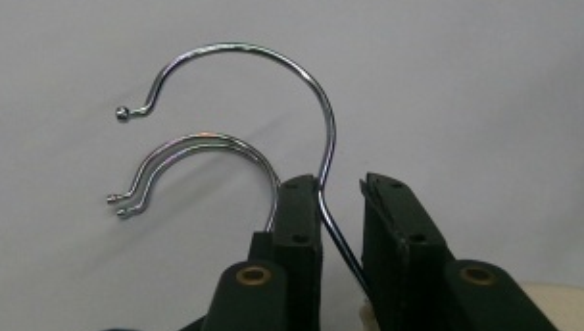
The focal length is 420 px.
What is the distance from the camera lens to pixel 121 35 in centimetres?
16.7

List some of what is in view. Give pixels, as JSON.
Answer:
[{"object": "top hook", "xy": [291, 66]}]

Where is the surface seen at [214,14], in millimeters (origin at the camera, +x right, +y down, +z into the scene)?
(-33, -64, 180)

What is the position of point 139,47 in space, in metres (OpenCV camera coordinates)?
(-0.060, -0.046, 0.165)

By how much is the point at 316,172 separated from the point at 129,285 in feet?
0.237

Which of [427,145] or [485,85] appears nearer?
[427,145]

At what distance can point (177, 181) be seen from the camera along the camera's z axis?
0.464 ft

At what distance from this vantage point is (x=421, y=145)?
0.165 meters

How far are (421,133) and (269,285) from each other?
12.0cm

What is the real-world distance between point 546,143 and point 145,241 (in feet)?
0.541

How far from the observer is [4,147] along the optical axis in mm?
137

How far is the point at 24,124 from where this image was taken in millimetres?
142

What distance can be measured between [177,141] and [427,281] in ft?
0.335

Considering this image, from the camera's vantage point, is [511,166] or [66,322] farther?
[511,166]

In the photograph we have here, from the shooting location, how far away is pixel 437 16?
0.203 metres

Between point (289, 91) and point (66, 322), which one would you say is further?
point (289, 91)

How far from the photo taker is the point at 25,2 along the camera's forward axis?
6.55 inches

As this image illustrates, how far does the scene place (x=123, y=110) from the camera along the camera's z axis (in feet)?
0.492
